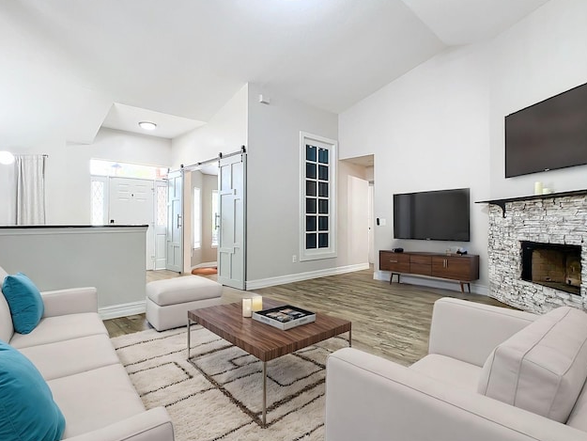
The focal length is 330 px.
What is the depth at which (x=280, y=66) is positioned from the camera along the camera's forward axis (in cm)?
477

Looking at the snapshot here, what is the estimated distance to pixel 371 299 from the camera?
176 inches

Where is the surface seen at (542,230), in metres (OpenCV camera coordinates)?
(2.76, 0.11, 3.72)

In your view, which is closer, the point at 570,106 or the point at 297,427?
the point at 297,427

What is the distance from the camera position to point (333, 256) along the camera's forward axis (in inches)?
253

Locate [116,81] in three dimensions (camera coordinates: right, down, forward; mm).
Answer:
(-2360, -1858, 4443)

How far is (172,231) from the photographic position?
7.06m

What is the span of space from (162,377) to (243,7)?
11.9 ft

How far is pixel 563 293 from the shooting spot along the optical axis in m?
3.39

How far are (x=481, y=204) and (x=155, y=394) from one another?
182 inches

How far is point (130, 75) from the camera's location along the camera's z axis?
172 inches

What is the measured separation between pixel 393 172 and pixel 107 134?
547 cm

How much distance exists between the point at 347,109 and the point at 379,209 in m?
2.04

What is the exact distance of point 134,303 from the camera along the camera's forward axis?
12.4ft

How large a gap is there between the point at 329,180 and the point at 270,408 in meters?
4.98

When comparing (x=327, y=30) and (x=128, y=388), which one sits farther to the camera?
(x=327, y=30)

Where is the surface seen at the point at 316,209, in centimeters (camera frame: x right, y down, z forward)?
(41, -21, 614)

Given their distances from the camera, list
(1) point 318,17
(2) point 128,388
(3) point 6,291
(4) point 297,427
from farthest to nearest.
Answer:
(1) point 318,17, (3) point 6,291, (4) point 297,427, (2) point 128,388

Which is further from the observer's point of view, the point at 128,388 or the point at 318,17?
the point at 318,17

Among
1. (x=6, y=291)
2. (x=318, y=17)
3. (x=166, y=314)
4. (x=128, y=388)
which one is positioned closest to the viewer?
(x=128, y=388)

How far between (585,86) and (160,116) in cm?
577

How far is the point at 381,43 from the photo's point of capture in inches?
186

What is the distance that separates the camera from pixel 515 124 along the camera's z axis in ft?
13.6
